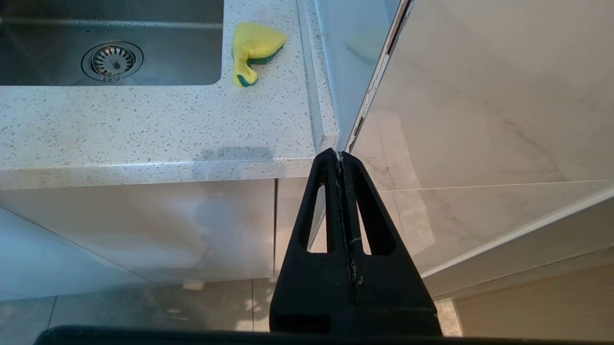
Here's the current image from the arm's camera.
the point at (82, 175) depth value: 11.0 inches
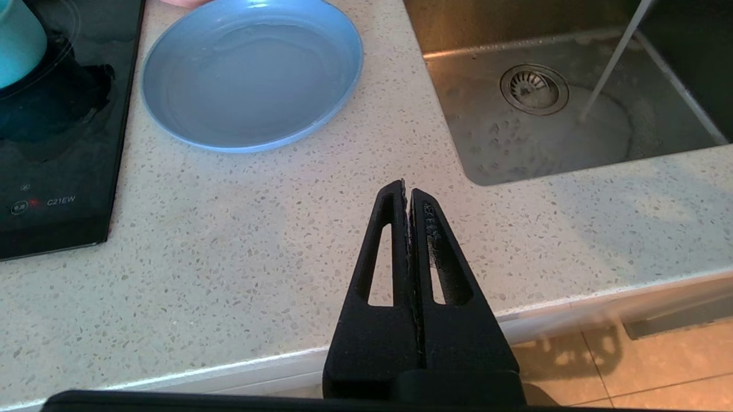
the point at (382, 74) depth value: 13.9 inches
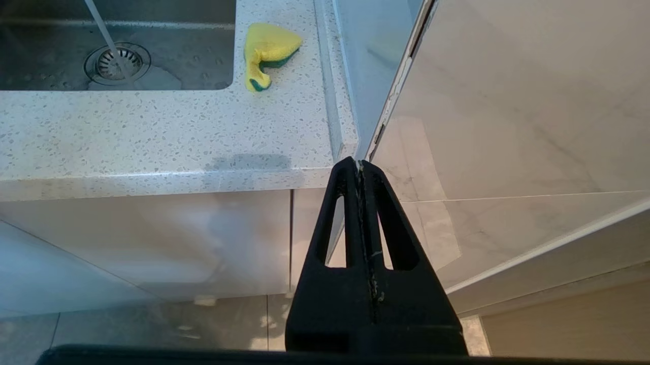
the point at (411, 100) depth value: 7.4 inches
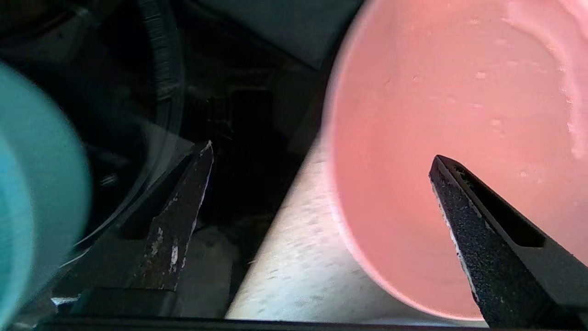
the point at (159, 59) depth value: 5.0 inches
